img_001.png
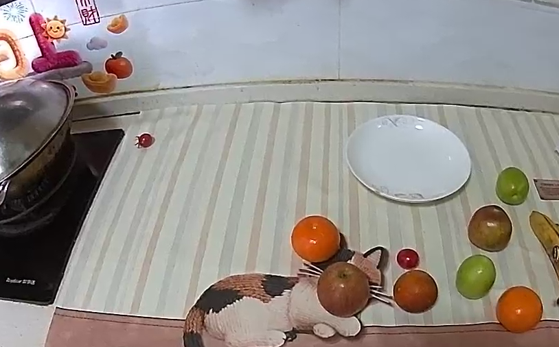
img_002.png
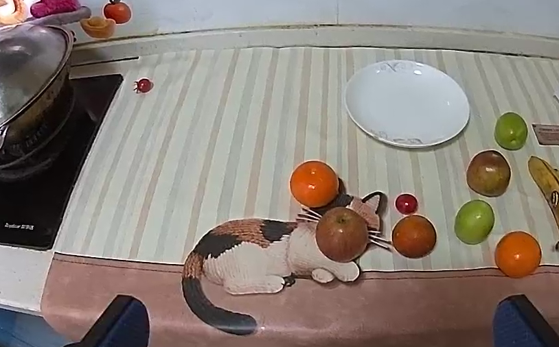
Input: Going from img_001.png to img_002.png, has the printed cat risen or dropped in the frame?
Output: risen
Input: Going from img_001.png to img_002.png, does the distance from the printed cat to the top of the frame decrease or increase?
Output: decrease
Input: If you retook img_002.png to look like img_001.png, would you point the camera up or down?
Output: up
